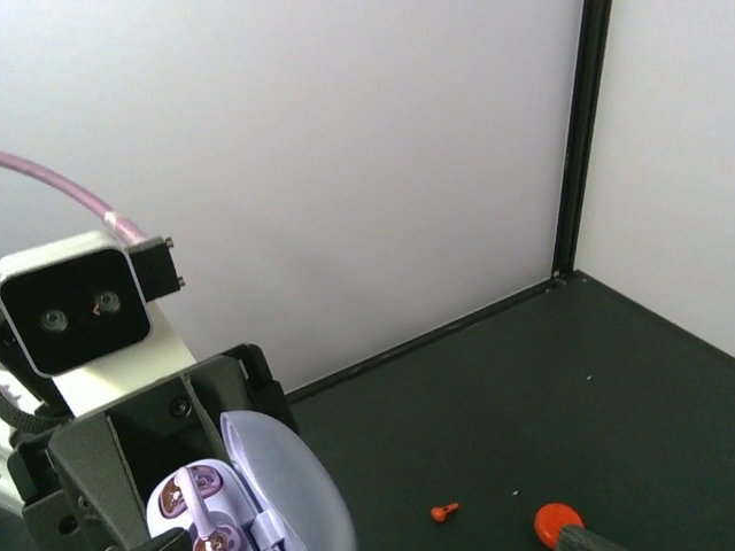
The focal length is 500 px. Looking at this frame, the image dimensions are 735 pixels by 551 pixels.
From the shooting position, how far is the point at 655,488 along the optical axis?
0.568 meters

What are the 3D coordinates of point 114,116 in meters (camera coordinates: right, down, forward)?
(-0.274, -0.172, 0.531)

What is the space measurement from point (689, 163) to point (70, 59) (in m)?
0.790

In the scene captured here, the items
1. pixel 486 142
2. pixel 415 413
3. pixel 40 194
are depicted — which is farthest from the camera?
pixel 486 142

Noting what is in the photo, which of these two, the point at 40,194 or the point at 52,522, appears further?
the point at 40,194

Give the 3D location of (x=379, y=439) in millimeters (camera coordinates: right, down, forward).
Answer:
(16, 220, 668)

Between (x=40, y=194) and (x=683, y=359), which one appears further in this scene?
(x=683, y=359)

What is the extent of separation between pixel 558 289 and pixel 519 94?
351mm

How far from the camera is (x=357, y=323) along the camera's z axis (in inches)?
32.55

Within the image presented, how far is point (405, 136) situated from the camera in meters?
0.710

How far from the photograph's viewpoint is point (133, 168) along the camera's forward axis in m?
0.564

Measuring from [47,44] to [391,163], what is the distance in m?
0.427

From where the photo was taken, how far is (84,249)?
17.4 cm

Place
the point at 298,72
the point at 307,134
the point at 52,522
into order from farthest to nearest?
the point at 307,134, the point at 298,72, the point at 52,522

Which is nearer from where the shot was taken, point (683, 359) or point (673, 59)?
point (673, 59)

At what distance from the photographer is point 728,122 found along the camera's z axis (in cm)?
64.7

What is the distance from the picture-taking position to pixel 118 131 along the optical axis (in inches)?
21.24

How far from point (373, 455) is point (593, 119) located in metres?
0.639

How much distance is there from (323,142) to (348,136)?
38mm

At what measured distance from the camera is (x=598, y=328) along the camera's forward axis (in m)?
0.805

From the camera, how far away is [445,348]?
80.7 cm

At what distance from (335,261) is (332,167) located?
0.146 m

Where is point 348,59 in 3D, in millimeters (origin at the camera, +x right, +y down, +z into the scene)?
(-24, -271, 622)
